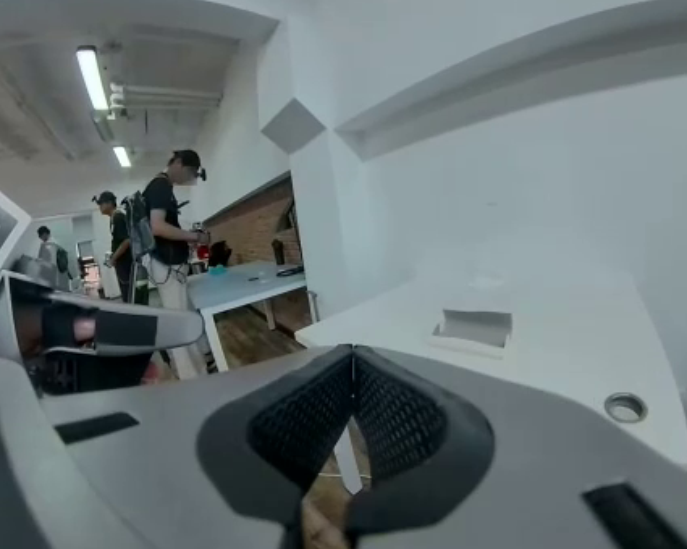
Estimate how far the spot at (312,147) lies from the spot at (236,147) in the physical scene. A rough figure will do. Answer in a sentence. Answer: I get 158 cm.
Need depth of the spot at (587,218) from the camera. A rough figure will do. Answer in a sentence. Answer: It's 52 cm away.
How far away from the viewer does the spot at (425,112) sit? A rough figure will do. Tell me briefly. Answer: Roughly 80 cm.
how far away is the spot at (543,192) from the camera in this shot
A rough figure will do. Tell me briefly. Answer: Maybe 59 cm.
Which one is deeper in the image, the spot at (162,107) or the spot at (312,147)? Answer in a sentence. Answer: The spot at (162,107) is further.
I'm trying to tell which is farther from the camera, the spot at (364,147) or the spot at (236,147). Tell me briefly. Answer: Farther: the spot at (236,147)
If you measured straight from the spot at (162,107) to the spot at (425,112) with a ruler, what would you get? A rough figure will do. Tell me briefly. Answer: Best guess: 333 cm.
